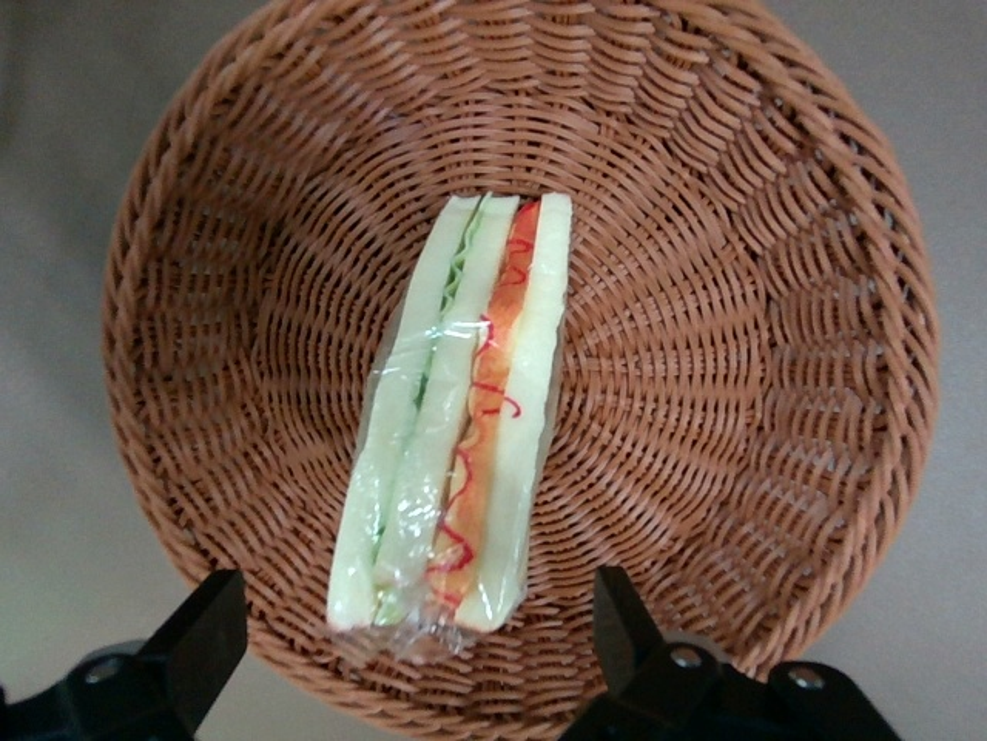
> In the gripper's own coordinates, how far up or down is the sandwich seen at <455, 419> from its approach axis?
Go 3.9 cm up.
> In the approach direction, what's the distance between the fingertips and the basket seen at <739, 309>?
Around 8.0 cm to go.
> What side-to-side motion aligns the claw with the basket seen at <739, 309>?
I'd say 10.7 cm right.
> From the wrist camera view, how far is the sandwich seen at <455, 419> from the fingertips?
My estimate: 4.1 cm.
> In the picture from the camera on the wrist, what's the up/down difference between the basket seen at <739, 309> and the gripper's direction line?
Jog 6.7 cm up.
